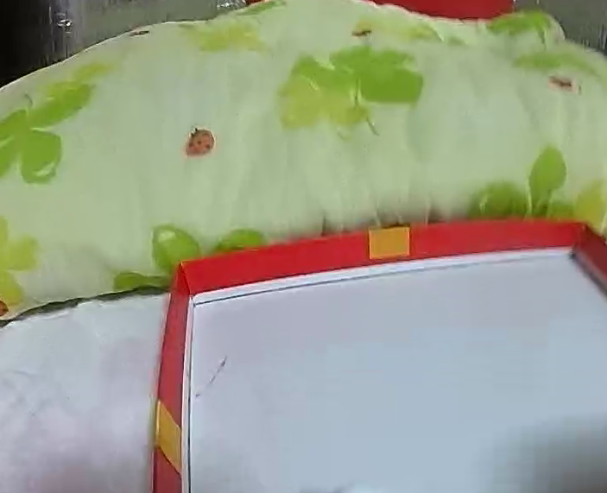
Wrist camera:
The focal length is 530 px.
- Between the red box at (169, 481) and the green-flowered pillow at (281, 135), what's the distance? Tell me briefly.
- The Euclidean distance from the red box at (169, 481) to the green-flowered pillow at (281, 135) measures 0.216m.
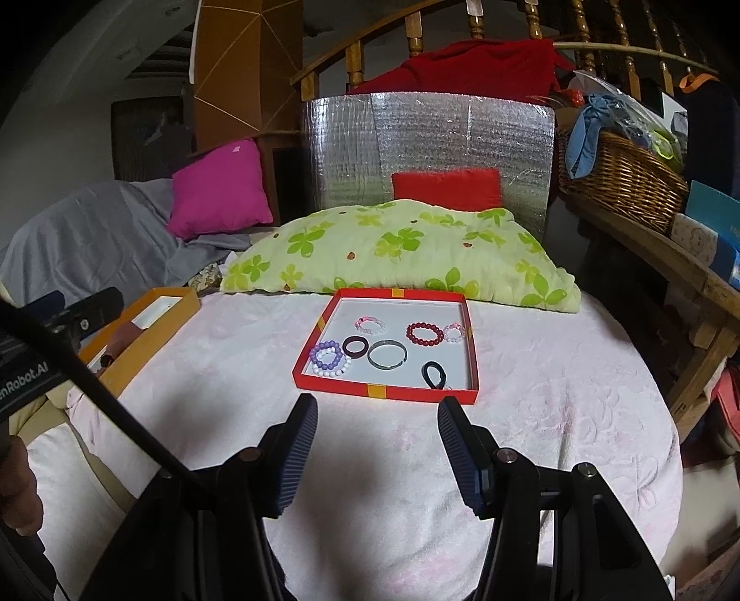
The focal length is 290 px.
- Between the pink bedcover at (416, 462) and the red tray at (388, 393), what's the distance? Tell me briefly.
- The Euclidean distance from the pink bedcover at (416, 462) to the red tray at (388, 393) measures 0.107m.
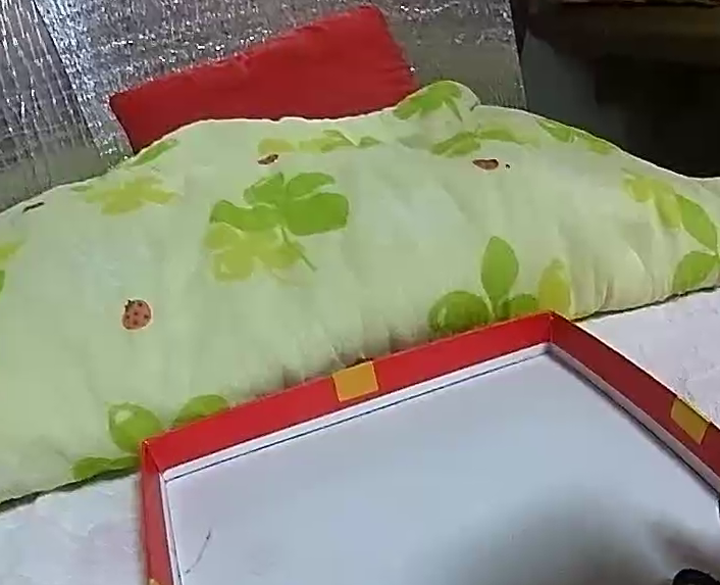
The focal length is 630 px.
- Between the red box at (453, 363) and the point at (29, 35), what's the distance? Tell me briefly.
- The Euclidean distance from the red box at (453, 363) to the point at (29, 35) measures 0.783m.
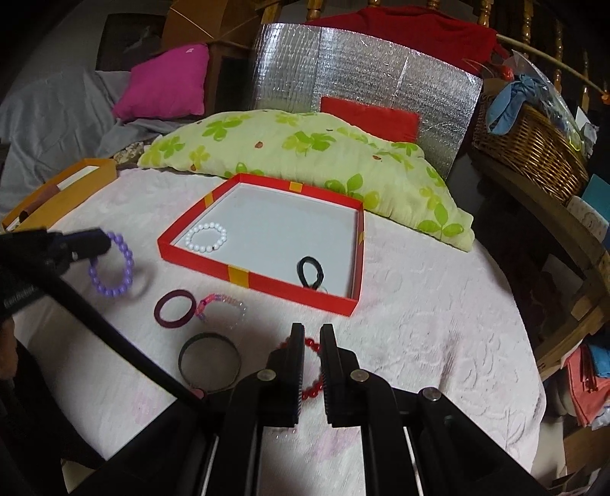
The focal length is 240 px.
- Between the shallow red box at (259, 284) and the point at (286, 209), what's the distance? Tell me briefly.
- The Euclidean distance from the shallow red box at (259, 284) to the point at (286, 209) measures 0.201m.
